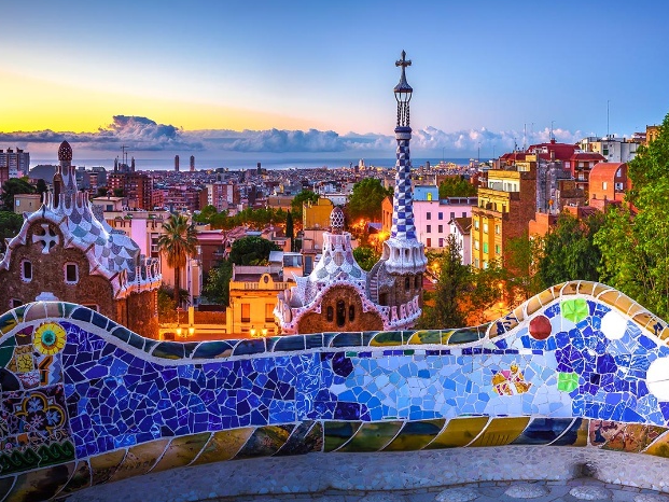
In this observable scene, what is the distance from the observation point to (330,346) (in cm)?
683

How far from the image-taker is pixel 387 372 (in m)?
6.88

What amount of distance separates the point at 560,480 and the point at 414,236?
15.0 metres

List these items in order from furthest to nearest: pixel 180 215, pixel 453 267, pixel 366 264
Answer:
1. pixel 366 264
2. pixel 180 215
3. pixel 453 267

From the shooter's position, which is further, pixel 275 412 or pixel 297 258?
pixel 297 258

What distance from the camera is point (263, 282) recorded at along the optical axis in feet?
102

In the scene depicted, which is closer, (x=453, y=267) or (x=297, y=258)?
(x=453, y=267)

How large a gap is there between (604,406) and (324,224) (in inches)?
2572

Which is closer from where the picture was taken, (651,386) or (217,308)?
(651,386)

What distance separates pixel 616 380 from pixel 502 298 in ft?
79.5

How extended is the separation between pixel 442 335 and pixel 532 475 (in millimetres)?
1218

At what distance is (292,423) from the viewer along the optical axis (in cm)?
666

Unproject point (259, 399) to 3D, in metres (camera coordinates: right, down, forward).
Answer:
(-0.54, 1.06, 6.64)

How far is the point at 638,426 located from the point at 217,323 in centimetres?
2359

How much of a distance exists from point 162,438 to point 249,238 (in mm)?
45545

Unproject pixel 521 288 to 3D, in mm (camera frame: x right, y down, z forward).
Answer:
(6401, 1271, 31833)

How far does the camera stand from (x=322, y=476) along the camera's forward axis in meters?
6.44

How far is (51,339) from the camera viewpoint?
20.1ft

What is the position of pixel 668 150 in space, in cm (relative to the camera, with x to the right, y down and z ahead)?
(755, -228, 2111)

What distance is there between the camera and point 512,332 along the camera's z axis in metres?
7.03

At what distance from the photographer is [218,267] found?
4919 cm

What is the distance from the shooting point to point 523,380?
6.97 m

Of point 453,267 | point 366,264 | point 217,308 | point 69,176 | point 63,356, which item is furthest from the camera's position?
point 366,264
